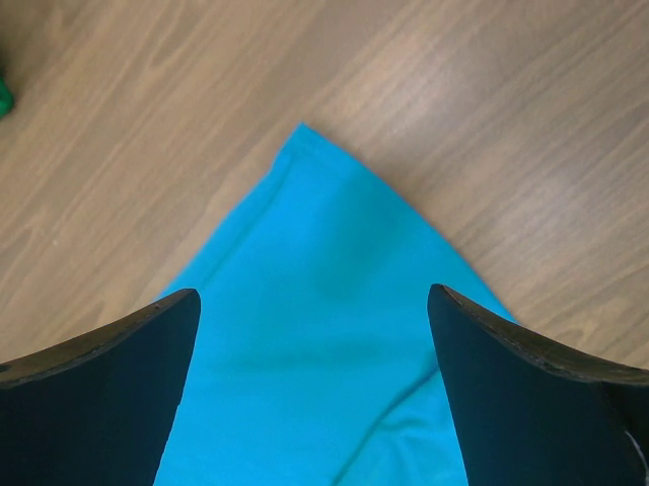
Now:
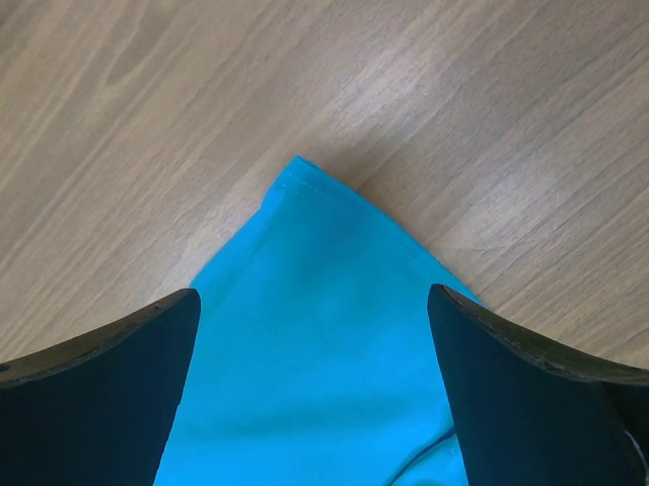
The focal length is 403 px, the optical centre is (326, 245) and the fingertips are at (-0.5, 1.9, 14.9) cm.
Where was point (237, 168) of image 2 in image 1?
[254, 135]
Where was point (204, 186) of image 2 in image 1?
[226, 151]
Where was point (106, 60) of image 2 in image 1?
[152, 47]
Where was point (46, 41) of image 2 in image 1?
[106, 33]
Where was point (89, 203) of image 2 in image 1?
[134, 164]
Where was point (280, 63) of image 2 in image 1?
[290, 46]
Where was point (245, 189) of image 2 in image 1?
[260, 153]
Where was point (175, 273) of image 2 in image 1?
[200, 225]
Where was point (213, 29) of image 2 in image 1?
[237, 20]
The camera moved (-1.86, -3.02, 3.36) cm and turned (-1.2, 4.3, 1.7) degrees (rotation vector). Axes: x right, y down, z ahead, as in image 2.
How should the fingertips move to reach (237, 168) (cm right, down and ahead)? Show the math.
Match in image 1: (254, 135)
Lens distortion: small
Corrected for the turn = (254, 135) rotated by (1.2, -4.3, -1.7) degrees = (218, 127)
Disparity in y = 127 − 168 = -41 px
Pixels from centre = 127 − 245 = -118 px
Depth = (focal length × move down − pixels from centre × move ahead) / disparity = (403 × (-3.02) − (-118) × 3.36) / (-41) = (-1217.06 − (-396.48)) / (-41) = -820.58 / (-41) = 20.0 cm
Right of the camera = (x − centre x) × depth / focal length = (237 − 326) × 20.0 / 403 = -4.4 cm
Down from the camera = (y − centre y) × depth / focal length = (168 − 245) × 20.0 / 403 = -3.8 cm
Offset = (right, down, depth) − fingertips = (-4.4, -3.8, 20.0) − (-0.5, 1.9, 14.9) = (-3.9, -5.7, 5.1) cm
Would the fingertips close on that exact spot? no
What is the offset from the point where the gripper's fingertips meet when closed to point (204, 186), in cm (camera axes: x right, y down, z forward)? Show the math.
Match in image 1: (226, 151)
Lens distortion: small
Corrected for the turn = (226, 151) rotated by (1.2, -4.3, -1.7) degrees = (190, 143)
Disparity in y = 143 − 186 = -43 px
Pixels from centre = 143 − 245 = -102 px
Depth = (focal length × move down − pixels from centre × move ahead) / disparity = (403 × (-3.02) − (-102) × 3.36) / (-43) = (-1217.06 − (-342.72)) / (-43) = -874.34 / (-43) = 20.3 cm
Right of the camera = (x − centre x) × depth / focal length = (204 − 326) × 20.3 / 403 = -6.1 cm
Down from the camera = (y − centre y) × depth / focal length = (186 − 245) × 20.3 / 403 = -3.0 cm
Offset = (right, down, depth) − fingertips = (-6.1, -3.0, 20.3) − (-0.5, 1.9, 14.9) = (-5.6, -4.9, 5.4) cm
Would the fingertips close on that exact spot? no
